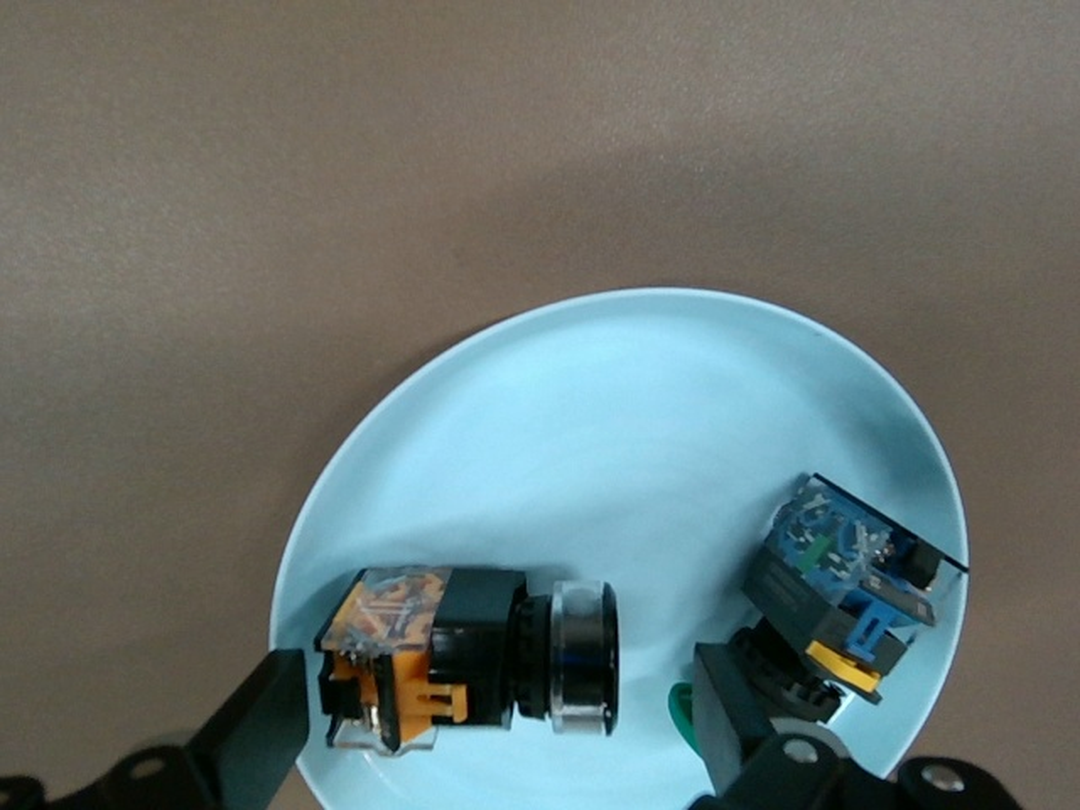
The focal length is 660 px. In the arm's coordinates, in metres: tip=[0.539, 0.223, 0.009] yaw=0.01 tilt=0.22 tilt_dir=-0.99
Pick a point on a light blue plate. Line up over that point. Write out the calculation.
Light blue plate: at (625, 422)
Spot straight below the gripper: (504, 659)
Gap right in the image ≈ 0.037 m
Gap up in the image ≈ 0.054 m
Image right, in the arm's axes = (cos(yaw), sin(yaw)) = (cos(0.01), sin(0.01)) = (1.000, 0.010)
Image up, in the arm's axes = (-sin(yaw), cos(yaw)) = (-0.010, 1.000)
Move = gap right × image right + gap up × image up = 0.037 × (1.000, 0.010) + 0.054 × (-0.010, 1.000) = (0.036, 0.054) m
Goal = tip + move = (0.539, 0.223) + (0.036, 0.054) = (0.575, 0.277) m
Length of the move = √(0.036² + 0.054²) = 0.065 m
Lined up to begin with (within 0.02 m)? 0.065 ≥ 0.02, so no
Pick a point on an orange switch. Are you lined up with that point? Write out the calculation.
Orange switch: at (464, 658)
Spot straight below the gripper: (504, 659)
Gap right in the image ≈ -0.010 m
Gap up in the image ≈ 0.012 m
Image right, in the arm's axes = (cos(yaw), sin(yaw)) = (cos(0.01), sin(0.01)) = (1.000, 0.010)
Image up, in the arm's axes = (-sin(yaw), cos(yaw)) = (-0.010, 1.000)
Move = gap right × image right + gap up × image up = -0.010 × (1.000, 0.010) + 0.012 × (-0.010, 1.000) = (-0.010, 0.012) m
Goal = tip + move = (0.539, 0.223) + (-0.010, 0.012) = (0.529, 0.235) m
Length of the move = √((-0.010)² + 0.012²) = 0.016 m
Lined up (within 0.02 m)? 0.016 < 0.02, so yes
